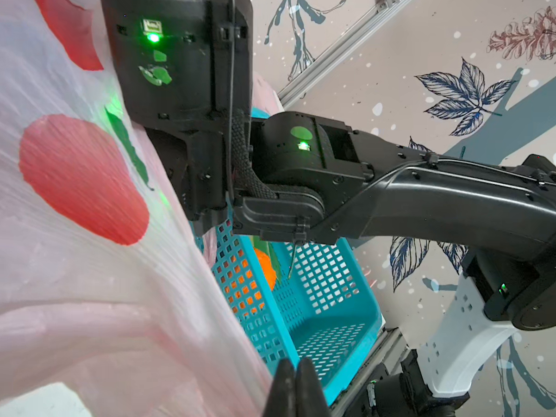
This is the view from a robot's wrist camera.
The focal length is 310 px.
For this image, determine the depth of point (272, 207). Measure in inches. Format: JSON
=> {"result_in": 6.8}
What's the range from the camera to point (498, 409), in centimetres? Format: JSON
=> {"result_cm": 67.9}
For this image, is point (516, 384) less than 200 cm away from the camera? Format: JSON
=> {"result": true}
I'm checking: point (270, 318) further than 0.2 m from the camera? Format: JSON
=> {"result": true}
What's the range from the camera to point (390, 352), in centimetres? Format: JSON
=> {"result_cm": 69.0}
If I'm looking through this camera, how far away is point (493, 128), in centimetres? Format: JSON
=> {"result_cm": 69.2}
